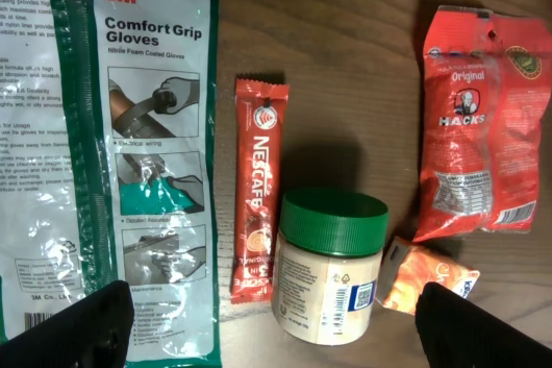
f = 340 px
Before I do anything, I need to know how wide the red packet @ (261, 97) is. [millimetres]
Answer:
27 millimetres
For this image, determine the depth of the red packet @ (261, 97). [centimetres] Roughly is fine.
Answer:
21 centimetres
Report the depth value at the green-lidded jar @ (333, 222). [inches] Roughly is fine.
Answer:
7 inches
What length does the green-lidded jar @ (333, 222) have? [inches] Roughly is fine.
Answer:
4 inches
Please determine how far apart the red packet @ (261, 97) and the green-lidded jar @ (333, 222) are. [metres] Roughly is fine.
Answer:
0.09 metres
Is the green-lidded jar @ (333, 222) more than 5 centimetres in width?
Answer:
yes
